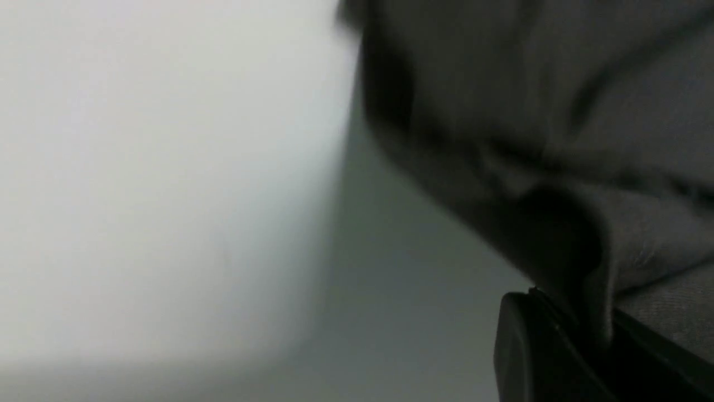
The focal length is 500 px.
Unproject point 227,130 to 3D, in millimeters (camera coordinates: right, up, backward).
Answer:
(-55, 32, -212)

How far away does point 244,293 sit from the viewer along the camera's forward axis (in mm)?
216

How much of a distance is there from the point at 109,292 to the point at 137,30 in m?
0.10

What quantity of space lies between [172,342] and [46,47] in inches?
4.91

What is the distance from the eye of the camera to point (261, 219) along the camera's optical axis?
21.7cm

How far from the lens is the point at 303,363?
8.83 inches

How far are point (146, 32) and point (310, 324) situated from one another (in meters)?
0.14

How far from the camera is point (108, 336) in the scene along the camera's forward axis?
20.1 centimetres

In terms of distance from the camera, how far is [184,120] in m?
0.21

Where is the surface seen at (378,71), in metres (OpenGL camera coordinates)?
(0.008, 0.059, -0.220)

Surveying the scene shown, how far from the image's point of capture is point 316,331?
22.6cm

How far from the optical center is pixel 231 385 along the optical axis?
0.21 m

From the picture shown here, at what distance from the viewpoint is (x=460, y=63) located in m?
0.21

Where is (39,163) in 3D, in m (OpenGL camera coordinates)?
(-0.121, 0.017, -0.192)

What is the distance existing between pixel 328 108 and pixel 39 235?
125 millimetres

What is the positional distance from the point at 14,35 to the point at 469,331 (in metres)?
0.23

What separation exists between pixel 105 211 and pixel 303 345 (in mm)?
99

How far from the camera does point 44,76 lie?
19.2 cm
